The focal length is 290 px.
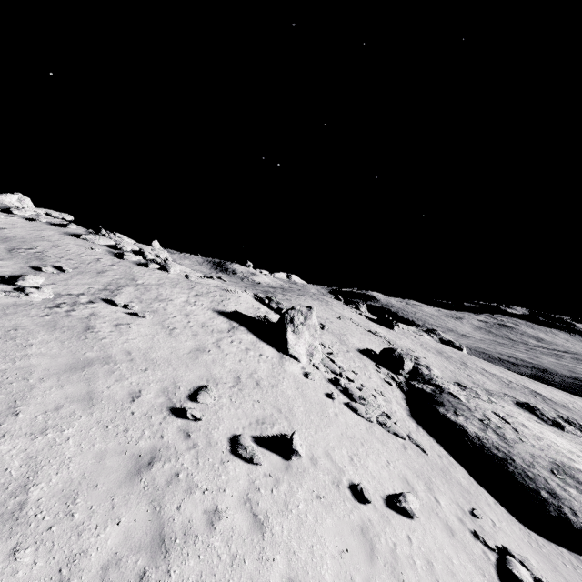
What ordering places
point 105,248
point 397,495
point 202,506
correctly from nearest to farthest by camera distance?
1. point 202,506
2. point 397,495
3. point 105,248

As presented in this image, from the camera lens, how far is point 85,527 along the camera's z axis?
514 centimetres

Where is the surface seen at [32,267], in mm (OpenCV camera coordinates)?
(-12315, -1104, 13852)

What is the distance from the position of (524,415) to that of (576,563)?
65.6 feet

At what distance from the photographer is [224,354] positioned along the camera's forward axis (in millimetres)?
13383

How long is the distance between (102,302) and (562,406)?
5623 centimetres

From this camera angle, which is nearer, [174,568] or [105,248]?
[174,568]

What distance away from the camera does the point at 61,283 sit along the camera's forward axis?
13.5m

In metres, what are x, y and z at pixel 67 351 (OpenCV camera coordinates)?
(-7.21, 1.95, 9.40)

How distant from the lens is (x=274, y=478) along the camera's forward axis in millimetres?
8039

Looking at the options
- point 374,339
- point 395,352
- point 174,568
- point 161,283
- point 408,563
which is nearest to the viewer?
point 174,568

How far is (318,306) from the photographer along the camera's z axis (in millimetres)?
48219

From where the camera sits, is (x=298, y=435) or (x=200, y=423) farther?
(x=298, y=435)

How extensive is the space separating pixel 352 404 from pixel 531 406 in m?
27.0

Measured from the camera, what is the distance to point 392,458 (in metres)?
12.2

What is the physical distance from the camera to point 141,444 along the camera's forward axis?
722cm

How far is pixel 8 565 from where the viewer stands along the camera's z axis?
14.2 ft

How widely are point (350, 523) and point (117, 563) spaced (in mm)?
5638

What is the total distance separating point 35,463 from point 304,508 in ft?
20.1

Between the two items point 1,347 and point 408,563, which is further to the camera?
point 1,347

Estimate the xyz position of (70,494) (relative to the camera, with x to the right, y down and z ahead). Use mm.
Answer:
(-4201, 3871, 5543)

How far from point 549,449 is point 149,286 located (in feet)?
87.0

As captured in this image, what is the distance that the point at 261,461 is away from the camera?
27.1ft
